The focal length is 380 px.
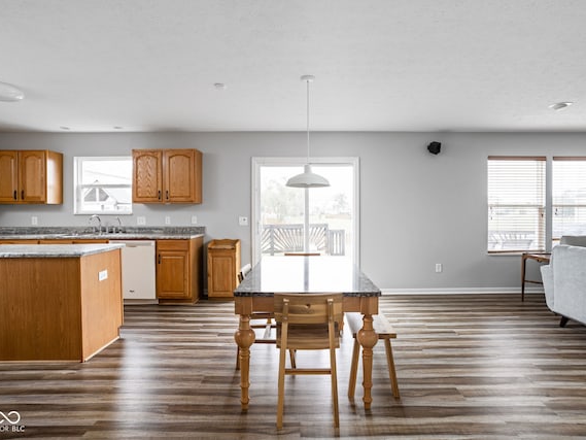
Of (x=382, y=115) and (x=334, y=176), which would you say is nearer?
(x=382, y=115)

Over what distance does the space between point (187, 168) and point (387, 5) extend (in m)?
3.74

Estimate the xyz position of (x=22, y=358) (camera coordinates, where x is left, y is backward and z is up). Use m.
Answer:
(2.14, -3.08, -1.09)

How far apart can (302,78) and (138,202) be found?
3.19 metres

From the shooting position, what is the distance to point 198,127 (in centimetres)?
527

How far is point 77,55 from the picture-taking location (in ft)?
9.49

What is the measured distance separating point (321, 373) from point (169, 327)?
94.9 inches

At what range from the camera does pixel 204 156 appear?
18.4 feet

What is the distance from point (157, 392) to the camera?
8.38 ft

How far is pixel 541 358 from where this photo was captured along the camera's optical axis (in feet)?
9.88

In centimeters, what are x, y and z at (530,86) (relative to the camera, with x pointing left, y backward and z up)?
(-222, -345, 125)

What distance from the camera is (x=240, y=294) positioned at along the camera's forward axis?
2240mm

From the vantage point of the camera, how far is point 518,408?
2.26 m

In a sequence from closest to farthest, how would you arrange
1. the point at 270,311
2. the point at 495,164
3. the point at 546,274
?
the point at 270,311
the point at 546,274
the point at 495,164

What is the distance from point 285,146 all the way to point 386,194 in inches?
64.3

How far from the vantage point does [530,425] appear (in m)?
2.09

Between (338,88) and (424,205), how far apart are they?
265 centimetres

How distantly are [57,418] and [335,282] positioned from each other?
71.7 inches

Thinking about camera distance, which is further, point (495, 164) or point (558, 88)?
point (495, 164)

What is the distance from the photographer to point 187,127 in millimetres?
5276

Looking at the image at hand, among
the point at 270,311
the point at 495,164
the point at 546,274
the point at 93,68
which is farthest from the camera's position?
the point at 495,164

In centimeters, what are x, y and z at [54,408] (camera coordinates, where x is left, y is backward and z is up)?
(146, -237, -115)

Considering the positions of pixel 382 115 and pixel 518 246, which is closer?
pixel 382 115
